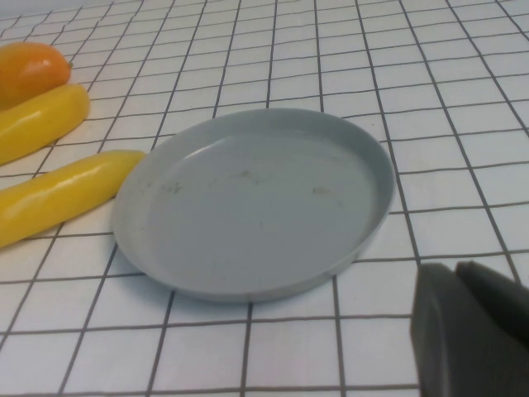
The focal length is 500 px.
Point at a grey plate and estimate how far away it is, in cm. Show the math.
Location: (258, 203)
Opposite edges: (113, 227), (394, 184)
Apparent size = √((394 - 113)² + (227 - 184)²) = 284 px
Physical size ≈ 18.9 cm
Distance = focal length × physical size / apparent size = 500 × 18.9 / 284 = 33.3 cm
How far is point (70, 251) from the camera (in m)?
0.352
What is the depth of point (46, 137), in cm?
44.8
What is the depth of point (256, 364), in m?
0.261
